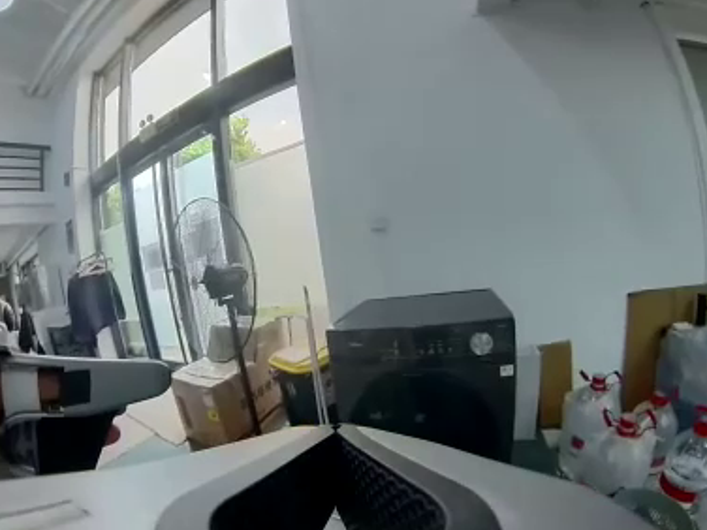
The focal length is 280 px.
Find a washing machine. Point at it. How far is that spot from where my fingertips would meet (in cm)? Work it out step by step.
Where the fingertips would meet: at (323, 425), depth: about 10.7 cm
Washing machine: at (425, 373), depth: about 81.2 cm
Ahead = object depth - fingertip depth = 81.2 - 10.7 = 70.5 cm
Right of the fingertips: about 25.9 cm
Down from the fingertips: about 19.0 cm
Distance = sqrt(ahead^2 + right^2 + down^2) = sqrt(70.5^2 + 25.9^2 + 19.0^2) = 77.5 cm
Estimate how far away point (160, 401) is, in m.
2.185
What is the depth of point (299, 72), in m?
1.520
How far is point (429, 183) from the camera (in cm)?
138.9
